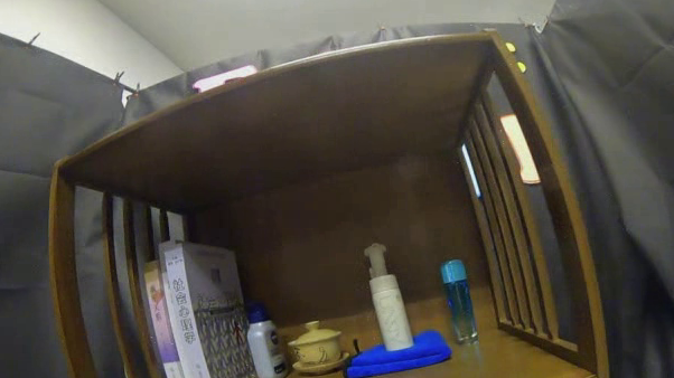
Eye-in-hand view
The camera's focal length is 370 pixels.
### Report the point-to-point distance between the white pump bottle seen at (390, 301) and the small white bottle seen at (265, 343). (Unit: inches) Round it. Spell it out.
eight inches

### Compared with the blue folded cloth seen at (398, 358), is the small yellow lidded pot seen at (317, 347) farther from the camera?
yes

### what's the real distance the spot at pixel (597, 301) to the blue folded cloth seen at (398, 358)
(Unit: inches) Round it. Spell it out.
eleven inches

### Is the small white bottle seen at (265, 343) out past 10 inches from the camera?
yes

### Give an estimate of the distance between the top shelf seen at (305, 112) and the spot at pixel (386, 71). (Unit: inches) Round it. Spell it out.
five inches

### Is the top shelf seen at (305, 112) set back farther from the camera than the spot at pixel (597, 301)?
yes

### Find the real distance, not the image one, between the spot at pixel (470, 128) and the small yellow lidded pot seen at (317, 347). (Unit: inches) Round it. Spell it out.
seventeen inches

